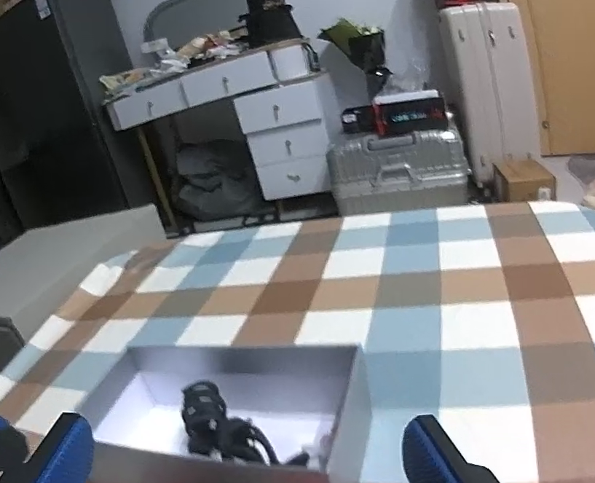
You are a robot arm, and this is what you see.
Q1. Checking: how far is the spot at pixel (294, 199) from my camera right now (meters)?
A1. approx. 1.93 m

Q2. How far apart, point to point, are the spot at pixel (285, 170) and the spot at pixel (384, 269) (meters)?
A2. approx. 1.42 m

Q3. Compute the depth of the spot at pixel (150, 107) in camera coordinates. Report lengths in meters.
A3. approx. 1.83 m

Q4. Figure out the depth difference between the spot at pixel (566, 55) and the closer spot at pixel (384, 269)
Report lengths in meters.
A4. approx. 1.24 m

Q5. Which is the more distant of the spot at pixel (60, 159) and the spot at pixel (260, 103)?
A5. the spot at pixel (60, 159)

